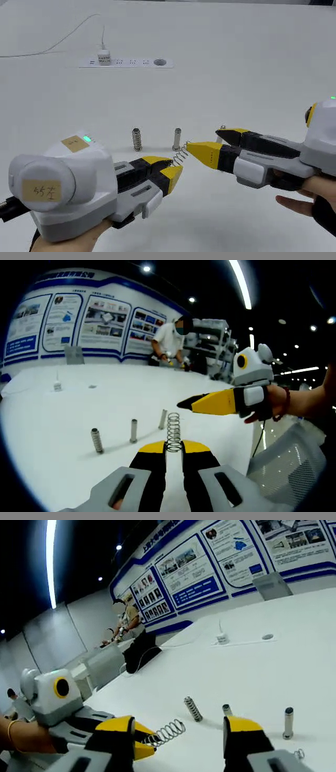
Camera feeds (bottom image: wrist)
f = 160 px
distance from camera to point 210,748: 0.20 m
camera-to-point 240,608 distance: 0.99 m
point 111,596/point 141,596 closer to camera: Point 141,596
point 212,571 depth from viewpoint: 2.15 m
nearer item, point 84,649 vs point 169,562: Point 169,562
estimated 3D distance, point 141,596 to point 111,596: 1.85 m
